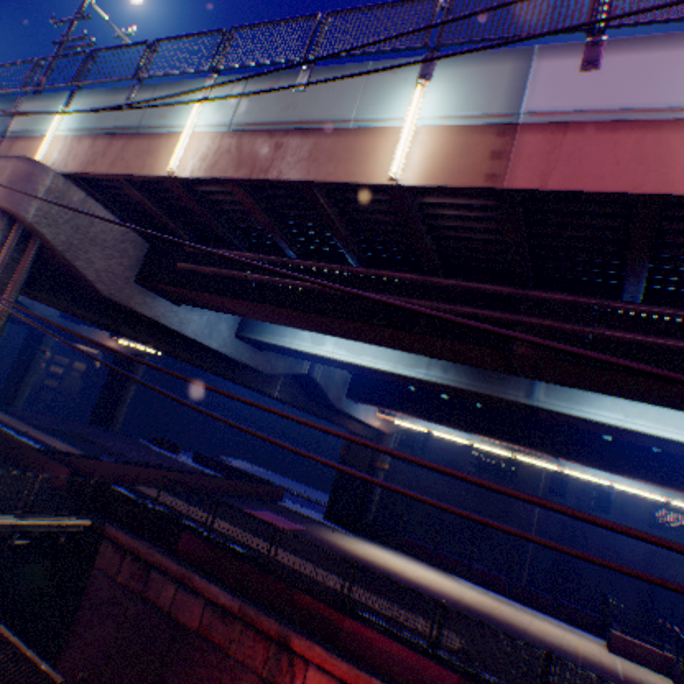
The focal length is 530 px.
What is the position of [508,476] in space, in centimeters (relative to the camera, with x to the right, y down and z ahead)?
(1335, 1055, 4634)

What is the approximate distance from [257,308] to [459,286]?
544 cm

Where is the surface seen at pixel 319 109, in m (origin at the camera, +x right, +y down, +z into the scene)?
(-0.43, -4.40, 9.41)

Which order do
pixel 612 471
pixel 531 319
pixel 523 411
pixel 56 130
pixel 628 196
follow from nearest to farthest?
1. pixel 628 196
2. pixel 531 319
3. pixel 56 130
4. pixel 523 411
5. pixel 612 471

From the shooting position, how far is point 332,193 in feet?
32.5

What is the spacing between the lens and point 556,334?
10.2m

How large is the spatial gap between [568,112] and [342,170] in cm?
349

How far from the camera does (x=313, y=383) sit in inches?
1055

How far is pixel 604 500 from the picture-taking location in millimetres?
44330

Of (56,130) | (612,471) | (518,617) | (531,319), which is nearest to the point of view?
(531,319)

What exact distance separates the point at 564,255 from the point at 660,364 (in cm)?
235

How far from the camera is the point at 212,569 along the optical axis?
672 inches

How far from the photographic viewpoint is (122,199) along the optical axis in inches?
530

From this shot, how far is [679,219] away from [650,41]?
2537 mm

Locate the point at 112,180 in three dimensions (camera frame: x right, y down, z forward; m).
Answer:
(-5.96, -4.22, 12.71)

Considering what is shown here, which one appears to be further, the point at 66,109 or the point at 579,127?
the point at 66,109

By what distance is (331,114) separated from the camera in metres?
9.27

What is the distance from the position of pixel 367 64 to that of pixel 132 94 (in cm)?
630

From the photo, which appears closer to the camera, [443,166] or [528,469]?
[443,166]

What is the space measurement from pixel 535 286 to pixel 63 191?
11183 millimetres

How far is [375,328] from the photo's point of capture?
38.9 feet

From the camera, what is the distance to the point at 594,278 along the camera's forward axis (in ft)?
32.4
